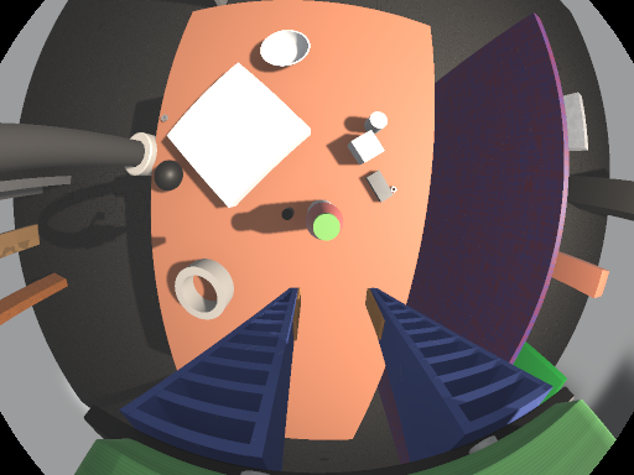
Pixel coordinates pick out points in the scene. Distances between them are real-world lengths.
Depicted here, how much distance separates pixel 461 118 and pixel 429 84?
20.5cm

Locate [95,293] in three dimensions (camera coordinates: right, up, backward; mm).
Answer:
(-2003, -511, -1287)

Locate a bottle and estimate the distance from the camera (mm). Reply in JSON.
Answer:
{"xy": [323, 222], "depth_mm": 246}

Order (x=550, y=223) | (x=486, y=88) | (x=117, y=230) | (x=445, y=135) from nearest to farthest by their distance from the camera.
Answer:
(x=550, y=223) → (x=486, y=88) → (x=445, y=135) → (x=117, y=230)

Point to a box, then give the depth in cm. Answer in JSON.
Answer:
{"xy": [237, 134], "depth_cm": 31.6}

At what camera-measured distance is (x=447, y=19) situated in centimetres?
88.5

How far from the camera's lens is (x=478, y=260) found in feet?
1.300

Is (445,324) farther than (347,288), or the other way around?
(445,324)

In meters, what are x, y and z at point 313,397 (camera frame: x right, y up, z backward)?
(-0.008, -0.417, -0.482)

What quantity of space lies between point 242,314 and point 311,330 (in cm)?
14.6

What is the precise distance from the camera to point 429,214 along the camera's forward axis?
64.1 centimetres

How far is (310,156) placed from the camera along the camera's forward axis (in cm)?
36.2

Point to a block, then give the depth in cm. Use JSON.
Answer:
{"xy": [379, 186], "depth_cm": 36.2}

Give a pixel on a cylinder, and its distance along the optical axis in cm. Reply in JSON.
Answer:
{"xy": [375, 121], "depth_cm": 31.3}

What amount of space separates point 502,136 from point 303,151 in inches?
16.01

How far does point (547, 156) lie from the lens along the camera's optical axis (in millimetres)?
208

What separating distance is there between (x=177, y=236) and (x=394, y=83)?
1.672ft

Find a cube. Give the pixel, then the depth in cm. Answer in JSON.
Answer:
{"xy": [365, 147], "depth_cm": 32.3}

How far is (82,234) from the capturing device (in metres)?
1.170

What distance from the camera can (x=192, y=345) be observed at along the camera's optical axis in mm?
443

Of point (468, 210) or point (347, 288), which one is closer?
point (347, 288)

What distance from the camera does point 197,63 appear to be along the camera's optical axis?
311mm

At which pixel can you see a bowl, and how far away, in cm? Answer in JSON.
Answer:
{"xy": [285, 48], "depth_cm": 31.1}
